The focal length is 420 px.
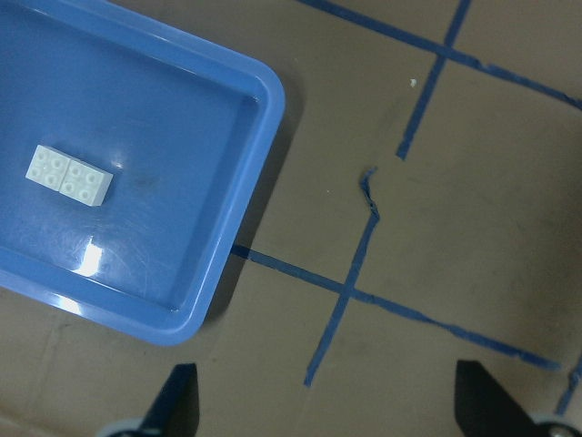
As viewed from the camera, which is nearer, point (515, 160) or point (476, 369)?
point (476, 369)

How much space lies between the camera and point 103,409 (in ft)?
1.360

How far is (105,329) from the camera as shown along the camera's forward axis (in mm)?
409

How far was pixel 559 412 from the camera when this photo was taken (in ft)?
1.340

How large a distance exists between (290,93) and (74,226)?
0.786ft

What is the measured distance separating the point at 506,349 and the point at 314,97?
30.1 centimetres

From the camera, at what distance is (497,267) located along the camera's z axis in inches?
15.68

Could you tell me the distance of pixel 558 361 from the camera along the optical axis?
1.327 feet

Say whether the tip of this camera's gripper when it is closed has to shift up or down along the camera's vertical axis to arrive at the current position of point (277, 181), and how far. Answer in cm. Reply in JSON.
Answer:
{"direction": "up", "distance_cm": 9.2}

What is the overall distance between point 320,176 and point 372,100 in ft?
0.275

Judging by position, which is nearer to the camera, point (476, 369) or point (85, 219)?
point (476, 369)

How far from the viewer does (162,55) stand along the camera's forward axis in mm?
381

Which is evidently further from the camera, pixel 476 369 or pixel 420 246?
pixel 420 246

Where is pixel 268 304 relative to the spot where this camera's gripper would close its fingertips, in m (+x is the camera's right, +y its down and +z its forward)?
(-0.035, 0.024, 0.244)

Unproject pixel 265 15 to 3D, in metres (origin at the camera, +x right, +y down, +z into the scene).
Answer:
(-0.025, -0.185, 0.385)

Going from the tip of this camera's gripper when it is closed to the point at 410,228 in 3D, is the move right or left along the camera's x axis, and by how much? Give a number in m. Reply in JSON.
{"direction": "right", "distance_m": 0.099}

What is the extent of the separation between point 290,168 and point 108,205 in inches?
6.89

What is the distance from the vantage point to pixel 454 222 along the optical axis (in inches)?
15.58

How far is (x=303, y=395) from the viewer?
1.346 ft

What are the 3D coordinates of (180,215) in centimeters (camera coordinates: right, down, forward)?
(-10.6, -0.3, 39.9)

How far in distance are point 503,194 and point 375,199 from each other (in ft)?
0.391

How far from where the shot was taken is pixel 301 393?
0.410 m

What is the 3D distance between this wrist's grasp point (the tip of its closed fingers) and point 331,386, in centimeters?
27.1

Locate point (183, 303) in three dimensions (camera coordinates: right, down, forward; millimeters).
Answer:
(-105, 81, 403)

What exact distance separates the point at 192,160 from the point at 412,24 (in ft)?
0.778
